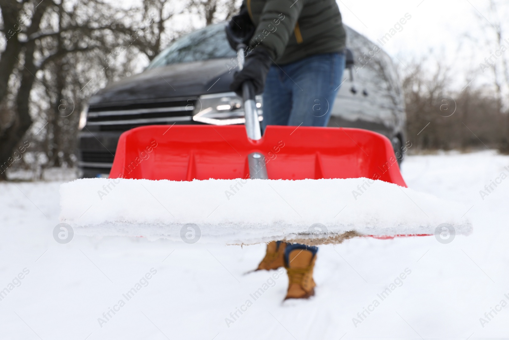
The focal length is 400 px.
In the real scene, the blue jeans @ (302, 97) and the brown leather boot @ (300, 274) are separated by 0.66 m, point to point.
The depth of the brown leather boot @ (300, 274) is 1.38 m.
